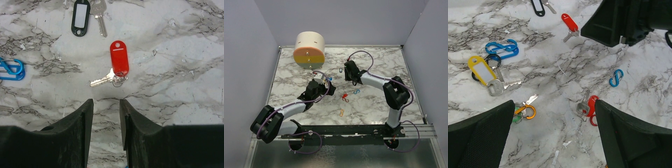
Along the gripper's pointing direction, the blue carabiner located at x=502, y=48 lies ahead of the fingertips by 113 millimetres.
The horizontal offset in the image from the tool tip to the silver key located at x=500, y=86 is 88 millimetres left.
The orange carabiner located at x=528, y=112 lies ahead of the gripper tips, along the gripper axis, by 29 millimetres.
